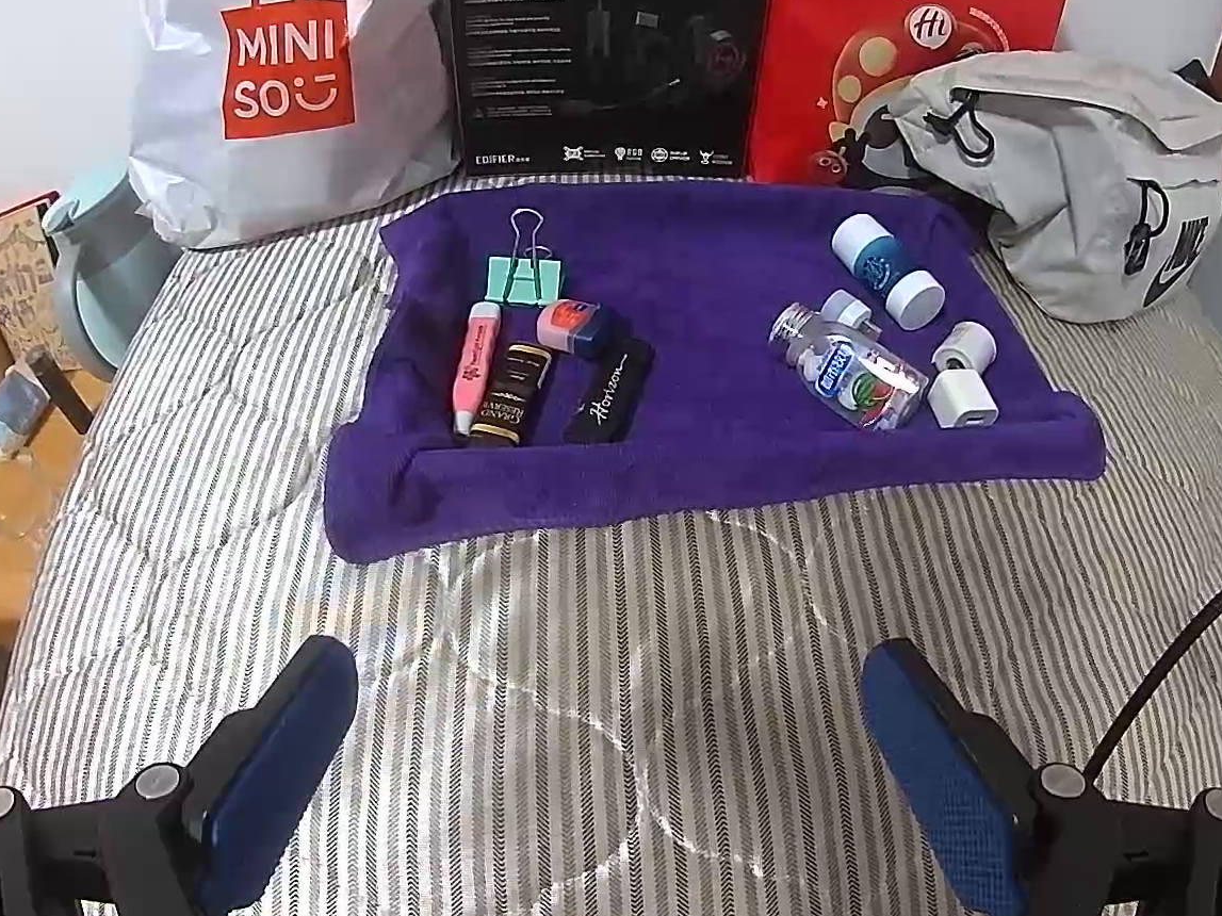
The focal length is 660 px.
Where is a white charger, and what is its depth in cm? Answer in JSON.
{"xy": [964, 399], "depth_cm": 29.5}
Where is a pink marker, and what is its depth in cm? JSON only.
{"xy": [474, 367], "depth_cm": 31.6}
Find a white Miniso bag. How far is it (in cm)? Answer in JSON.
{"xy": [280, 64], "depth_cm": 29.6}
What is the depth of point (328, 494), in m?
0.25
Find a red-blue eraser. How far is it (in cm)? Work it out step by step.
Pixel: (573, 325)
Endpoints: (538, 317), (611, 337)
Apparent size = √((611 − 538)² + (337 − 317)²) = 76 px
Physical size ≈ 3.9 cm
Depth = focal length × physical size / apparent size = 660 × 3.9 / 76 = 33.9 cm
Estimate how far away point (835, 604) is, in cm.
26.2
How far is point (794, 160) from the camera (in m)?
0.43
